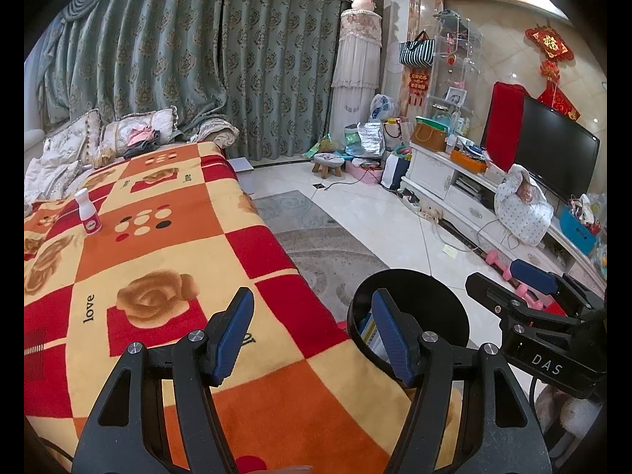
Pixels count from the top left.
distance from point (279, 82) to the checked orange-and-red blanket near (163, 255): 2.05 metres
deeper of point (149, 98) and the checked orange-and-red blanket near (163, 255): Point (149, 98)
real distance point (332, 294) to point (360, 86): 1.98 metres
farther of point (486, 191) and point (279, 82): Point (279, 82)
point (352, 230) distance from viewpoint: 1.29 metres
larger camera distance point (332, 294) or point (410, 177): Point (410, 177)
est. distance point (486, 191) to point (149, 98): 2.55 metres
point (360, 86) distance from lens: 1.80 metres
